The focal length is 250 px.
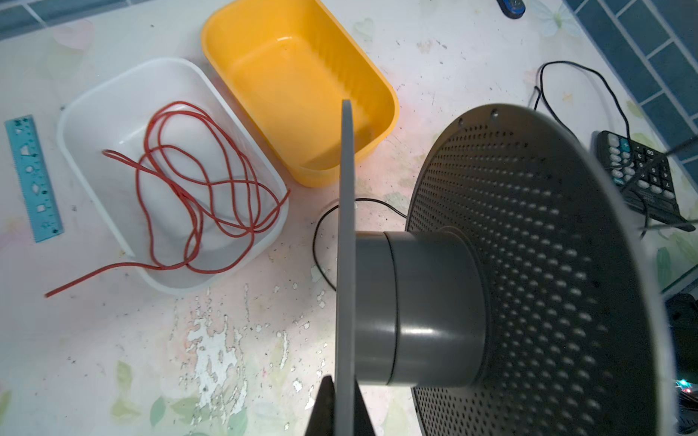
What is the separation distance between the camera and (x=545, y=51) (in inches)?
19.21

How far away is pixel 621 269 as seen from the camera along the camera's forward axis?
0.065 meters

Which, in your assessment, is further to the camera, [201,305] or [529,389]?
[201,305]

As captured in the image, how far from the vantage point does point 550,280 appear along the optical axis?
0.270ft

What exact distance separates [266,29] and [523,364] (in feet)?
1.484

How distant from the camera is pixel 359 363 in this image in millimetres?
103

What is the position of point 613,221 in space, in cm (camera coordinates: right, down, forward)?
(6.8, 0.1, 6.8)

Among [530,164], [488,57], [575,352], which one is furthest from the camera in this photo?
[488,57]

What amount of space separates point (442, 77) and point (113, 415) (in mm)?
611

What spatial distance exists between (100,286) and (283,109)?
31.1cm

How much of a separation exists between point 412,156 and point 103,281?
430 millimetres

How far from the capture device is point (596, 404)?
0.216ft

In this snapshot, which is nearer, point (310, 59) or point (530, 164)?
point (530, 164)

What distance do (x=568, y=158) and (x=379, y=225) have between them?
0.270 metres

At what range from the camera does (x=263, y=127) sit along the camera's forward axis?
0.291m

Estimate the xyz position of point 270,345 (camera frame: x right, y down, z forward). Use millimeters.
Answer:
(-95, 144, 289)

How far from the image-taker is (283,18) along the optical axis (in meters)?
0.380

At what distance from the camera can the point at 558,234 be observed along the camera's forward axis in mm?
82

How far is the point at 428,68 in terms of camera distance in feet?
1.439

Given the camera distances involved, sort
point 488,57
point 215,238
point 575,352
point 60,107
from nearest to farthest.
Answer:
point 575,352 < point 215,238 < point 60,107 < point 488,57

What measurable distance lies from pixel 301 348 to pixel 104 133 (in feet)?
1.116

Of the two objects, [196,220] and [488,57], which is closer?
[196,220]

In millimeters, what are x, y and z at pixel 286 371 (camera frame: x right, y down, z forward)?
(-74, 171, 284)
